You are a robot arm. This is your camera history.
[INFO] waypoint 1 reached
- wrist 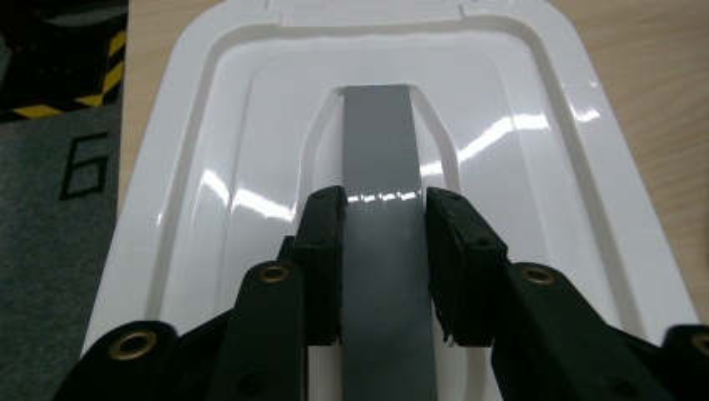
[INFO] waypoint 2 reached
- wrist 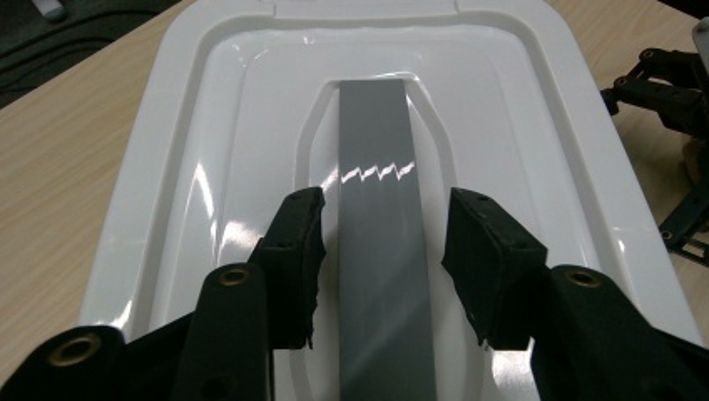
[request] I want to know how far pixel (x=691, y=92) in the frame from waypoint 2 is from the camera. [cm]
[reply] 21.7 cm.
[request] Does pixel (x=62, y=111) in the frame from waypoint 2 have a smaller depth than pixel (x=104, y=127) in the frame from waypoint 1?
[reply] Yes.
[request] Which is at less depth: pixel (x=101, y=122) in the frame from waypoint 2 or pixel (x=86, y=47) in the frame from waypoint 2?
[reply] Pixel (x=101, y=122) in the frame from waypoint 2.
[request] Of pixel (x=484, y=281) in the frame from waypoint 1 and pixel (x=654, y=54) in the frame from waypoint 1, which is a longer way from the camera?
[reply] Pixel (x=654, y=54) in the frame from waypoint 1.
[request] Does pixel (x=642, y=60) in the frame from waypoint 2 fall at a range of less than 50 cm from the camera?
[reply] Yes.
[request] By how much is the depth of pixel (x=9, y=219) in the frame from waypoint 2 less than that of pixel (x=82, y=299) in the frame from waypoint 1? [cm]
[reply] 59.6 cm.
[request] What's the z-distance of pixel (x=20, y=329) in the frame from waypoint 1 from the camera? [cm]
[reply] 82.8 cm.
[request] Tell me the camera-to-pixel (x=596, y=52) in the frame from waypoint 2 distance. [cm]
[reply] 32.4 cm.
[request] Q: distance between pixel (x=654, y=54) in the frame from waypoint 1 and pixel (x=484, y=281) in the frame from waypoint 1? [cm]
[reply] 29.8 cm.
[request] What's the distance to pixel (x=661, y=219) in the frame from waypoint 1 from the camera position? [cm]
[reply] 19.9 cm.
